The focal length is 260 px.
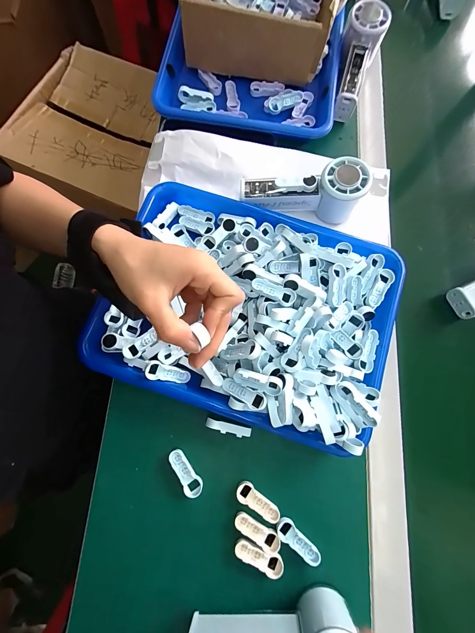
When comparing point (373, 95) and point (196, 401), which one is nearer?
point (196, 401)

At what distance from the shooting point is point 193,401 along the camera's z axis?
0.919 feet

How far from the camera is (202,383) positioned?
29.4 centimetres

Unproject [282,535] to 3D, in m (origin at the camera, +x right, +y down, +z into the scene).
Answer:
(0.047, 0.227, 0.275)

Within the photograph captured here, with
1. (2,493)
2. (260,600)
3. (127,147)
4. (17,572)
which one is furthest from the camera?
(17,572)

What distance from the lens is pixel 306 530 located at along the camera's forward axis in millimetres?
277

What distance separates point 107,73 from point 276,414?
903 millimetres

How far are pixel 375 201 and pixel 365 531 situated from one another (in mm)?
404

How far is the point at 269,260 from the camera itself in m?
0.303

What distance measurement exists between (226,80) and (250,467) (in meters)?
0.528

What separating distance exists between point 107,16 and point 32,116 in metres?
1.041

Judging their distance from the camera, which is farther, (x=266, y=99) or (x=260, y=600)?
(x=266, y=99)

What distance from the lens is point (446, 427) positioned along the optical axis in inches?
27.88

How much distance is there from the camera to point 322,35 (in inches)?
13.11

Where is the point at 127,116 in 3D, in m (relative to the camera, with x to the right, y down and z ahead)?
(-0.291, -0.528, 0.698)

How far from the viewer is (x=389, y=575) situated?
244 millimetres

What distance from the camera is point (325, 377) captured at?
27.8 centimetres

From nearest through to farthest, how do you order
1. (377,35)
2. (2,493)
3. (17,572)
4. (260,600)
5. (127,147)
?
(2,493)
(260,600)
(377,35)
(127,147)
(17,572)

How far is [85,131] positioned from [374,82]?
0.689 meters

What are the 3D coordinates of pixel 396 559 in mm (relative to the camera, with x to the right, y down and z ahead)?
(151, 231, 251)

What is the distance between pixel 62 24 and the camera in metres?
1.021

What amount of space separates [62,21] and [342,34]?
1251mm

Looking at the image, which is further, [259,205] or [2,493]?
[259,205]
